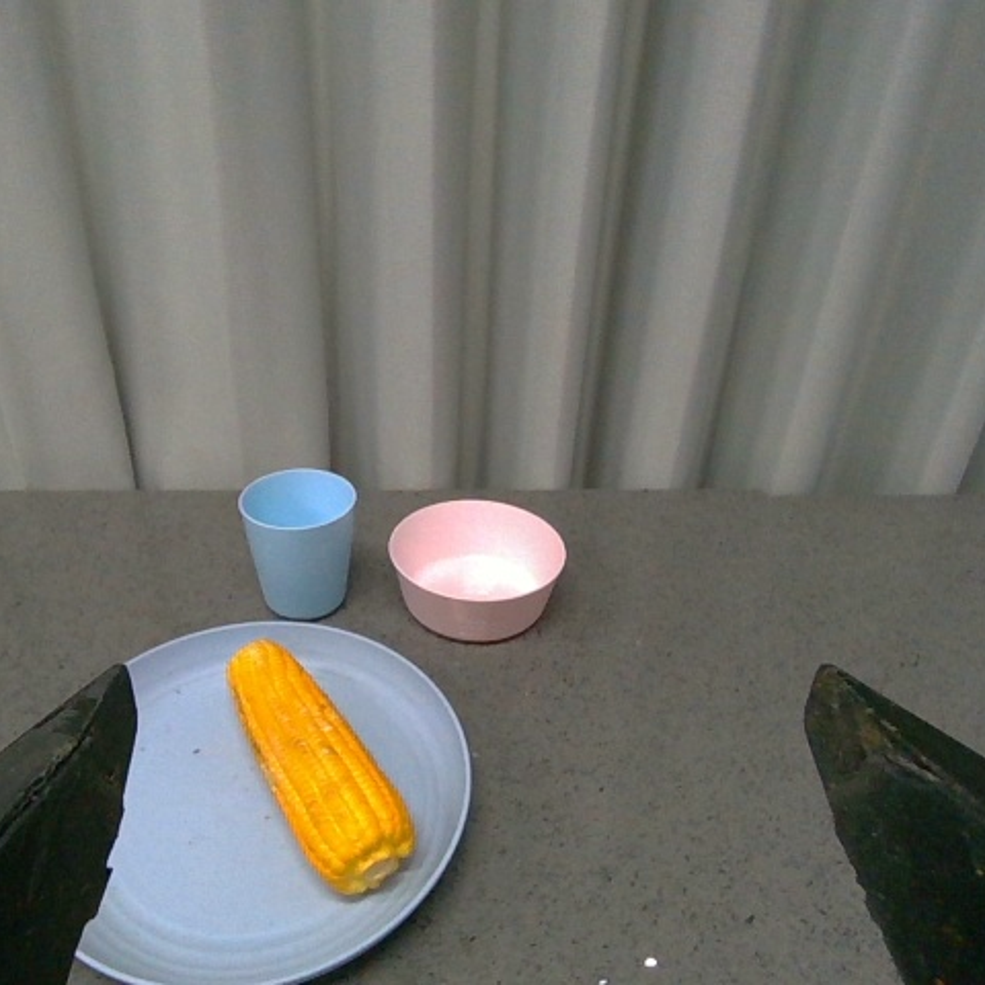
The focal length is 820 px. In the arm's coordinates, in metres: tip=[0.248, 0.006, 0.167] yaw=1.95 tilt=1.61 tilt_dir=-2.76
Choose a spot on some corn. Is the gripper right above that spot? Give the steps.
Corn: at (341, 805)
Where the gripper would land: below the image
Offset right in the image ≈ -0.035 m
Offset up in the image ≈ 0.184 m
Image right, in the arm's axes = (cos(yaw), sin(yaw)) = (cos(1.95), sin(1.95)) = (-0.370, 0.929)
Image up, in the arm's axes = (-sin(yaw), cos(yaw)) = (-0.929, -0.370)
Move = offset right * image right + offset up * image up = -0.035 * (-0.370, 0.929) + 0.184 * (-0.929, -0.370) = (-0.158, -0.101) m
New position = tip + move = (0.248, 0.006) + (-0.158, -0.101) = (0.090, -0.095) m
Distance to move = sqrt((-0.158)^2 + (-0.101)^2) = 0.188 m
Lined up (within 0.02 m)? 0.188 >= 0.02, so no
